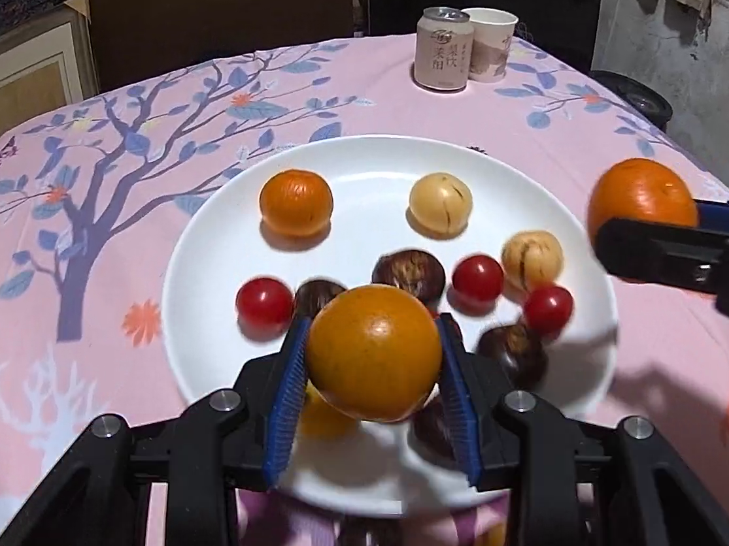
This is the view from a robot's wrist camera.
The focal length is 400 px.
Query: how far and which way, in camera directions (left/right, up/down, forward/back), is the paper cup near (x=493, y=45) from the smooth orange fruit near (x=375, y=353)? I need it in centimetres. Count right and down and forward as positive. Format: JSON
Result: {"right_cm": 14.6, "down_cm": -24.8, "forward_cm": 34.1}
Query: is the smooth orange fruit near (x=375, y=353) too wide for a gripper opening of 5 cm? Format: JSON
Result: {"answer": false}
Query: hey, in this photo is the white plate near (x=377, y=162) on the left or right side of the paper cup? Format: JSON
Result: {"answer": "left"}
